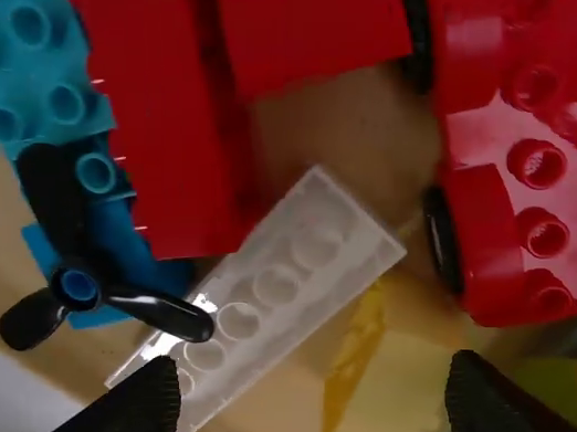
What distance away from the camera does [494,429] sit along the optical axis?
0.225 feet

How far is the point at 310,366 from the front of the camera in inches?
5.53

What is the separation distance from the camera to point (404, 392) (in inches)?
4.09

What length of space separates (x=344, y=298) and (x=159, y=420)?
5.4cm

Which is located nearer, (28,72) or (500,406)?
(500,406)

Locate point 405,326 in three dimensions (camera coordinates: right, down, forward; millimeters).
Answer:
(28, 26, 102)

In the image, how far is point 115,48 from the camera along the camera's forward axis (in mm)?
84

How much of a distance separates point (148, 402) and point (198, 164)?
4.6cm

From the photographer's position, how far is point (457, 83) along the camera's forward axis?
0.083 metres

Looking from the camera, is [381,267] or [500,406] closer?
[500,406]

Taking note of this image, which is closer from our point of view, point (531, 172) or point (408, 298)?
point (531, 172)

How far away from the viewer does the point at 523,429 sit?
6.0 centimetres

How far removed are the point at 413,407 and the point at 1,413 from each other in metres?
0.162

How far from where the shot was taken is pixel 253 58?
0.082 m

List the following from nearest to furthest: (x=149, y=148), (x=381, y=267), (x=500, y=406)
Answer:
(x=500, y=406) → (x=149, y=148) → (x=381, y=267)

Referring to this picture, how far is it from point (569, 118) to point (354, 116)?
4.9 cm

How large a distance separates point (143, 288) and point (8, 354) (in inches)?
3.48

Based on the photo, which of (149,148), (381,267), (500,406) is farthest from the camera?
(381,267)

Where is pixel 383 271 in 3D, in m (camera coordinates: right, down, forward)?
(0.024, 0.014, 0.110)

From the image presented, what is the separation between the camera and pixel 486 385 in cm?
7.2

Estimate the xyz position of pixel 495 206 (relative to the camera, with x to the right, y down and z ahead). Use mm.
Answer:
(44, -2, 89)

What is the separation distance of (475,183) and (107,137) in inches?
3.34

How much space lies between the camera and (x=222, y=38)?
0.094m
